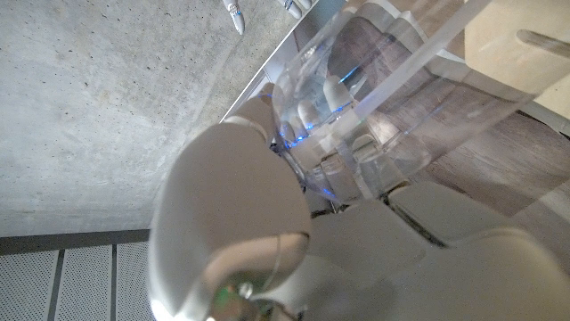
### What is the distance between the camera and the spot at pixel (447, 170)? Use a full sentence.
From where the picture was taken, the spot at pixel (447, 170) is about 42.2 centimeters away.

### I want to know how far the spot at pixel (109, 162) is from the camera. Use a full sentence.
The spot at pixel (109, 162) sits 87.4 centimeters from the camera.

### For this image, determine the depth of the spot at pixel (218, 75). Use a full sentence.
The camera is separated from the spot at pixel (218, 75) by 82.1 centimeters.

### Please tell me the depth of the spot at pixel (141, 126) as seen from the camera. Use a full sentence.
In this image, the depth of the spot at pixel (141, 126) is roughly 82.5 centimeters.

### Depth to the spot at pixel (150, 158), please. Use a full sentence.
Seen from the camera, the spot at pixel (150, 158) lies at a depth of 95.1 centimeters.

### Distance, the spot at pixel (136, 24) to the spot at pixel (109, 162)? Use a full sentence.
The distance separating the spot at pixel (136, 24) and the spot at pixel (109, 162) is roughly 56.5 centimeters.

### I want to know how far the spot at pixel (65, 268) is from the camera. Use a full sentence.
The distance from the camera to the spot at pixel (65, 268) is 94.9 centimeters.

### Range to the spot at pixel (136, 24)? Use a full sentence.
Relative to the camera, the spot at pixel (136, 24) sits at a depth of 60.8 centimeters.

